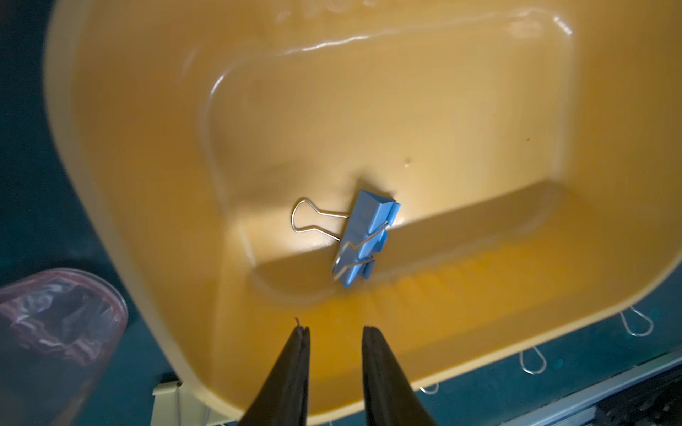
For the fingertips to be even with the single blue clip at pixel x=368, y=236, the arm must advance 5.4 centimeters.
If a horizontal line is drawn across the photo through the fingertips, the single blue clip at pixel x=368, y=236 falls above it.
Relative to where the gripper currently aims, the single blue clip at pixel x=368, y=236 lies 1.8 centimeters right and 1.1 centimeters up.
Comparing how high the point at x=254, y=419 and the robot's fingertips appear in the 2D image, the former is lower.
